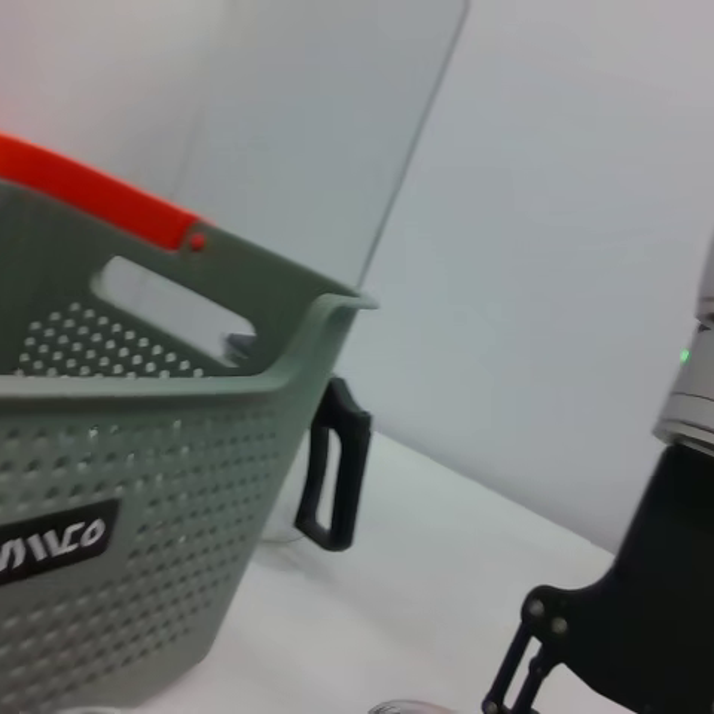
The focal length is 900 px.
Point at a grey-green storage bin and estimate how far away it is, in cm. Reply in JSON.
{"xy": [48, 513], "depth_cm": 27.3}
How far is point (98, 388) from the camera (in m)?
0.256
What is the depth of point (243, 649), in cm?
46.9
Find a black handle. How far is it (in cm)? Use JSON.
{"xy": [339, 412], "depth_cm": 56.6}
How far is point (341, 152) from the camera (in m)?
0.839
